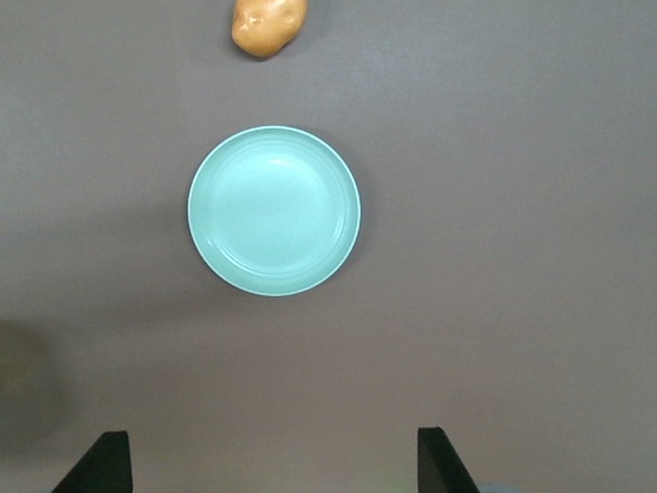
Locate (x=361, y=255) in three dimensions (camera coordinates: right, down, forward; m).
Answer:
(0.040, 0.011, 0.602)

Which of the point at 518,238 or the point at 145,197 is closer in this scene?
the point at 145,197

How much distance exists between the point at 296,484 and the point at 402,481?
150mm

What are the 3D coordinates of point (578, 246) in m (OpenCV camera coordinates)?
(0.313, 0.000, 0.620)

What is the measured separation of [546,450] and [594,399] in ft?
0.32

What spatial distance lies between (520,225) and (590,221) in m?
0.09

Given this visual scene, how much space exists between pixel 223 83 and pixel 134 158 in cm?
13.4

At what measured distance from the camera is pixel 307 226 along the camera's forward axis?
57.7 centimetres

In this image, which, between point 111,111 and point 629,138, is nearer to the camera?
point 111,111

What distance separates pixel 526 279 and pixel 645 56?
11.35 inches

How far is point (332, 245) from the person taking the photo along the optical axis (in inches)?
22.86

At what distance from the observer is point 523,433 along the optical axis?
26.74 inches

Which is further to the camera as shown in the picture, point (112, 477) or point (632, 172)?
point (632, 172)

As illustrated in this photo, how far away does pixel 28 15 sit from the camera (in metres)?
0.51

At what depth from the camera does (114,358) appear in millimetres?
610

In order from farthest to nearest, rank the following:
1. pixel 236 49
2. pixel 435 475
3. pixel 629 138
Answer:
pixel 629 138
pixel 236 49
pixel 435 475

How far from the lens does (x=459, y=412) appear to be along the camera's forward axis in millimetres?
664

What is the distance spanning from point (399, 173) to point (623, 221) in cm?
29.2

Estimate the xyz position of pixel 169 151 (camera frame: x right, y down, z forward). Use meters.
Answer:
(-0.184, -0.109, 0.557)

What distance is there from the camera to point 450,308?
62.7 centimetres

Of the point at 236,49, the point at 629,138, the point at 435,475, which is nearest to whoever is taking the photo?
the point at 435,475

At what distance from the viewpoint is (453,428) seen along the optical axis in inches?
26.34

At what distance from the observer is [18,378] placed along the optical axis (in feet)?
1.99
